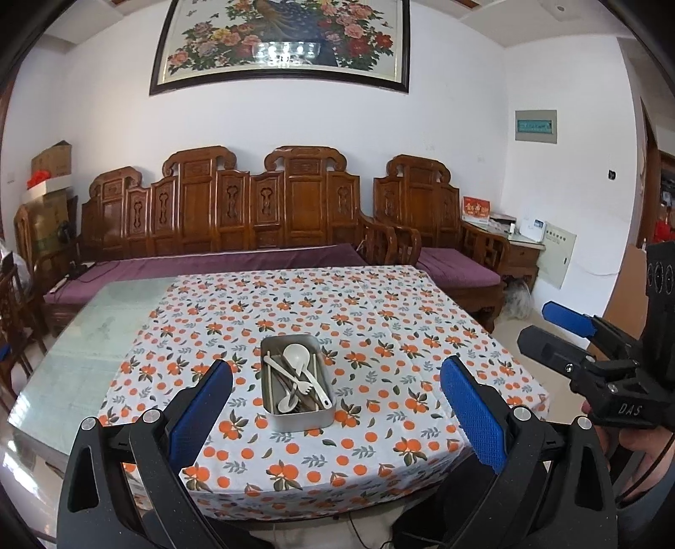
Please tell me the depth of the spot at (491, 241) as seen from the camera. In metres, please.
=> 1.48
The spot at (421, 302) nearer to the lens than the spot at (243, 399)? (yes/no)
=> No.
How far off is the spot at (138, 403) from whoever took this picture? In metres, please.
=> 0.37
What's the camera's distance to the spot at (473, 241)? In metres, please.
=> 1.65
Is the spot at (501, 341) nearer than 0.6 meters to the camera or not? (yes/no)
=> No.
